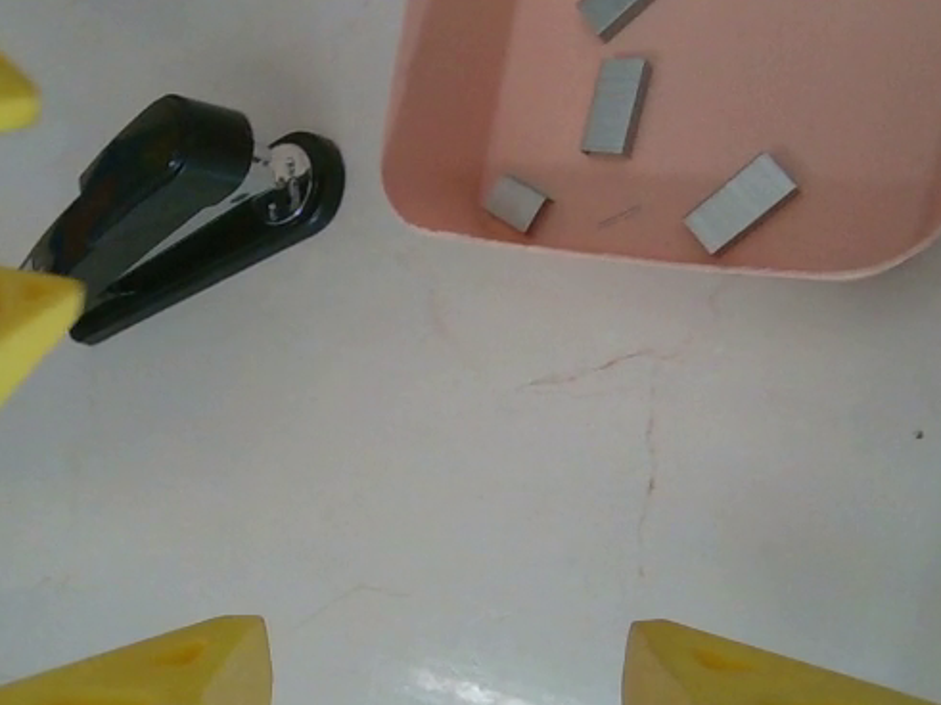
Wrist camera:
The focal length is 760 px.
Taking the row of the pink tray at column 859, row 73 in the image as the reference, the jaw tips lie below it.
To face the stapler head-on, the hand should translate 0.08 m left and 0.02 m up.
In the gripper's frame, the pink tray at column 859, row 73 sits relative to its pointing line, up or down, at 0.06 m up.
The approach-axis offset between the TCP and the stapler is 0.16 m.
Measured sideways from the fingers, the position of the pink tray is 0.10 m right.
